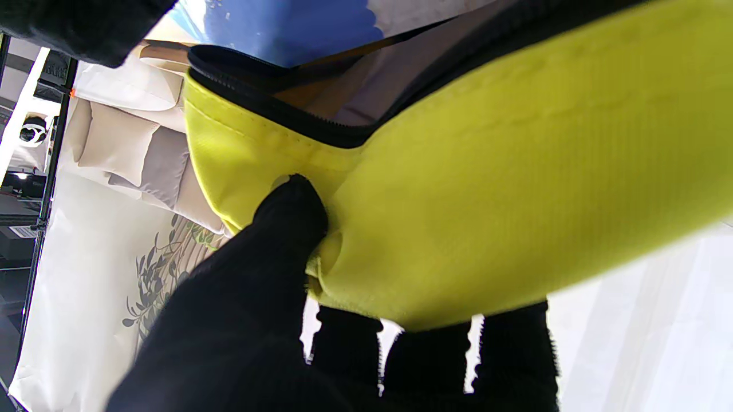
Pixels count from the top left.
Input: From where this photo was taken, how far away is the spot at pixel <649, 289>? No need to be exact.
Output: 42 centimeters
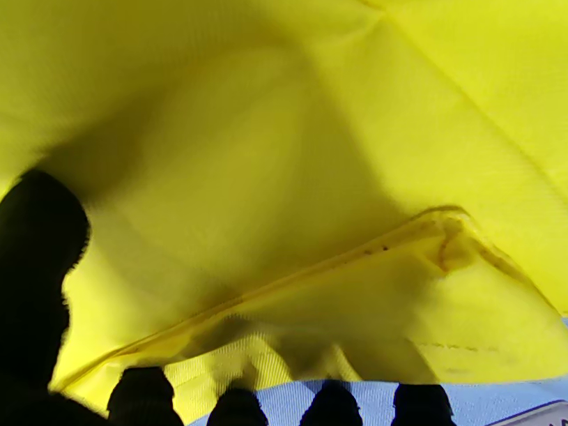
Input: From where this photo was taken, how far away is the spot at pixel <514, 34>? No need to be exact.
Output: 10 centimeters
